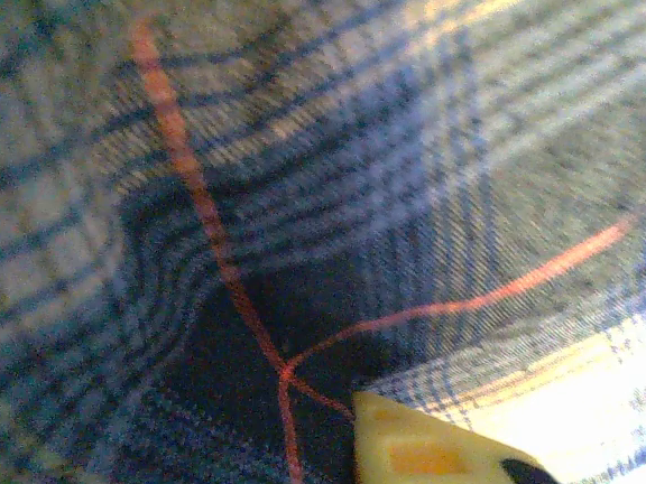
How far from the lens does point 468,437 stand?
0.07 m

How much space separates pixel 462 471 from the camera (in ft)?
0.20

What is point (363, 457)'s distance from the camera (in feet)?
0.21

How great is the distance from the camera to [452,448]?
6.8 centimetres

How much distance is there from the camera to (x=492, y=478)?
0.193 ft
